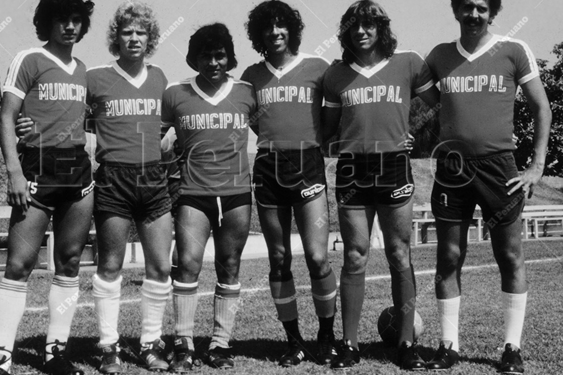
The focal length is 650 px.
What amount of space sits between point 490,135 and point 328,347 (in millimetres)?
1868

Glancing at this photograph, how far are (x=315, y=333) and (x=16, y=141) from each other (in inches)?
116

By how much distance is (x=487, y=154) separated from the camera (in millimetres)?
4400

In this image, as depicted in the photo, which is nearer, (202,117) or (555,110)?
(202,117)

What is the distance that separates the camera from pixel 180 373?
14.0ft

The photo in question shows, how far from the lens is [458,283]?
4687 millimetres

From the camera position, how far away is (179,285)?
4.47 m

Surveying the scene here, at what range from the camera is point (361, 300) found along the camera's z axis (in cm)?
470

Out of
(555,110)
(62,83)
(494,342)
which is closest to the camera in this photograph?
(62,83)

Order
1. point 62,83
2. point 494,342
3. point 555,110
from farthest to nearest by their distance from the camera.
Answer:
point 555,110 → point 494,342 → point 62,83

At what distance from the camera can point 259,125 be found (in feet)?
15.4

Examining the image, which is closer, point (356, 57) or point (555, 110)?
point (356, 57)

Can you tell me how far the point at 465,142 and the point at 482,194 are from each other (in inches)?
14.7

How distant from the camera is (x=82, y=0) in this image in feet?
13.9

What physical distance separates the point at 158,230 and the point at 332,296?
1.36 meters

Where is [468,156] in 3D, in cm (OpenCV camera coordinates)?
(127, -21, 442)

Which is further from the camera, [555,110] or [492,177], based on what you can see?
[555,110]

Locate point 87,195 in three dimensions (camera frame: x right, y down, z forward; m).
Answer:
(-1.28, 0.05, 4.24)

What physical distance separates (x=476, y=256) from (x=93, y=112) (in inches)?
437

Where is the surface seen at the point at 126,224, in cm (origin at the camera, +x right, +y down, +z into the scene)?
(-104, 25, 433)

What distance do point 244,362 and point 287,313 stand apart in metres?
0.47

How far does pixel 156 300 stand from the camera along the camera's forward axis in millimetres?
4455

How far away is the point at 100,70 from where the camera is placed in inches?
172
